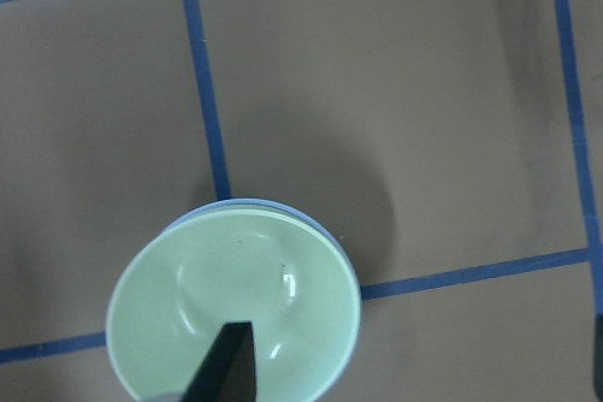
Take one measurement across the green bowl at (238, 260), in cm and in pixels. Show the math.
True size ≈ 13.7 cm
Edges: (116, 287), (358, 324)
Size in pixels = √((358 - 116)² + (324 - 287)²) = 245 px
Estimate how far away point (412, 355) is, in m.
0.39
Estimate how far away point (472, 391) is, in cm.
39.6
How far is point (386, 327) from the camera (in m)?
0.39
